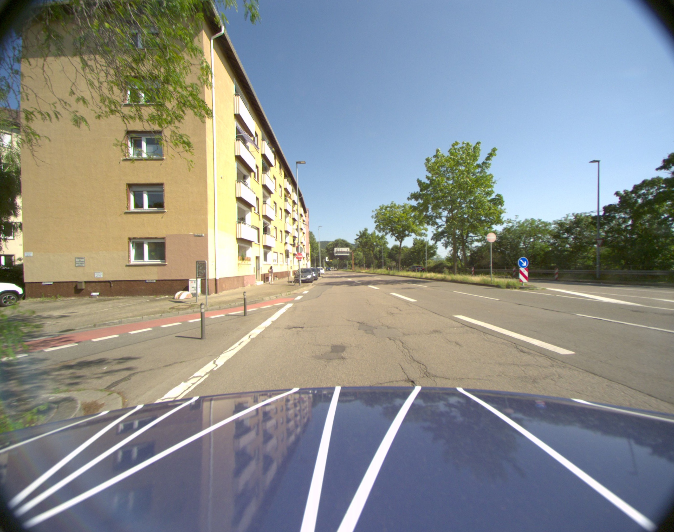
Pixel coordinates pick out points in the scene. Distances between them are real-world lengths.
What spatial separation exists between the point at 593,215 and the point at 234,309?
3390 centimetres

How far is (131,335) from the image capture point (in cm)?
636

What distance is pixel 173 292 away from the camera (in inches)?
487

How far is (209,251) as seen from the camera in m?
13.3

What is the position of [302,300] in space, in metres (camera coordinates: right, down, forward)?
(-1.84, 1.62, 12.00)

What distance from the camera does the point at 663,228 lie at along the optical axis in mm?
17522

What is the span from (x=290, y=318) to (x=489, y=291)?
10.8m

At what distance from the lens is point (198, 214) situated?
1319cm

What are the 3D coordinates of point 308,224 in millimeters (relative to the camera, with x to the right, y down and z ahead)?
(-7905, -11875, 63132)

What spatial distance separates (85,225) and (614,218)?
122 feet

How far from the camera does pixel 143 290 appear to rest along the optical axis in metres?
12.4

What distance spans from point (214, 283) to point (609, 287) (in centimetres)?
2333

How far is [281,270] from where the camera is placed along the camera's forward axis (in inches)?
1127

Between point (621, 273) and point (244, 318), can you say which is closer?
point (244, 318)

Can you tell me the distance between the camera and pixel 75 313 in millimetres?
9188

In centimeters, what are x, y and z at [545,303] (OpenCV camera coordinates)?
(773, 131, 885)

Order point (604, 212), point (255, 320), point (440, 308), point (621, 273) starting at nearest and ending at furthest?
point (255, 320)
point (440, 308)
point (621, 273)
point (604, 212)

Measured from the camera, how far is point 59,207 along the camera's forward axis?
12231mm

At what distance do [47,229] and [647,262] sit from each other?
40341mm

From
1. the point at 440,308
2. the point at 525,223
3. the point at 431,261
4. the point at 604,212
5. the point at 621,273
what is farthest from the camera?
the point at 431,261

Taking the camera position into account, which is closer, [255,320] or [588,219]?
[255,320]

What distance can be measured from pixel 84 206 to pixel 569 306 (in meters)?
22.1

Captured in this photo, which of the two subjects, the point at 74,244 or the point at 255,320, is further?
the point at 74,244
